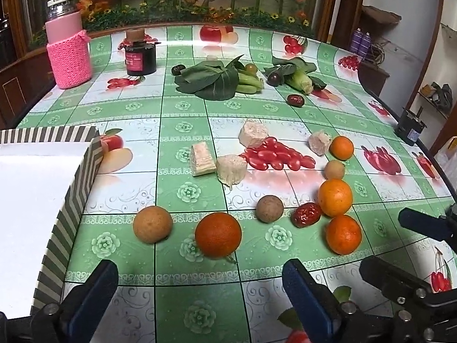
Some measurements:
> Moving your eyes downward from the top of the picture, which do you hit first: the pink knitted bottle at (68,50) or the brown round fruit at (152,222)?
The pink knitted bottle.
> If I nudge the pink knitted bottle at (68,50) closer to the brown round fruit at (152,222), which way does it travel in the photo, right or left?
Right.
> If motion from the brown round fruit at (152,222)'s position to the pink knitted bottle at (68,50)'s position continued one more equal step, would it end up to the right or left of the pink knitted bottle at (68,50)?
Left.
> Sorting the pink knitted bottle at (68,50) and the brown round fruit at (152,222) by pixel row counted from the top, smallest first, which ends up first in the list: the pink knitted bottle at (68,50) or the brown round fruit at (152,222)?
The pink knitted bottle.
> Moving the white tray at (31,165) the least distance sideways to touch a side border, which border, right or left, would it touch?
Left.
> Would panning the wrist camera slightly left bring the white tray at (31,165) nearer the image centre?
Yes.
